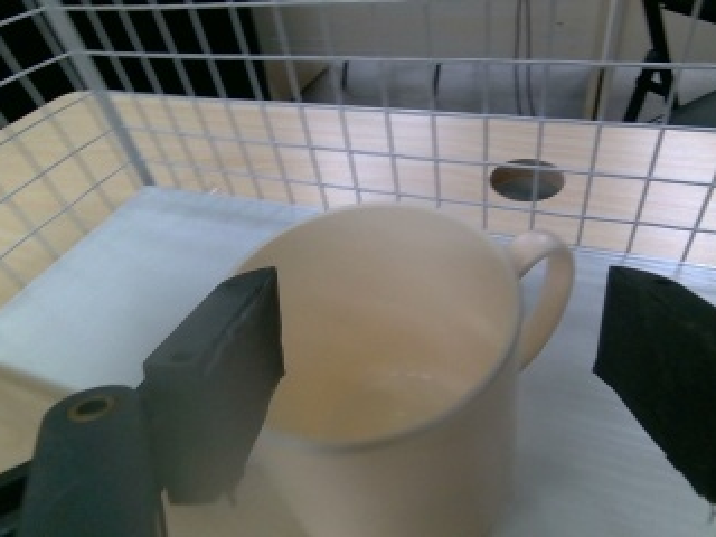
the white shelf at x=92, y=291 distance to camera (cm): 30
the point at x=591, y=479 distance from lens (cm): 17
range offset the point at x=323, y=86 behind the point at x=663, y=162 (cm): 181
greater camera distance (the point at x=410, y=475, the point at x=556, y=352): point at x=556, y=352
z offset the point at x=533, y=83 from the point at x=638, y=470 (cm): 146
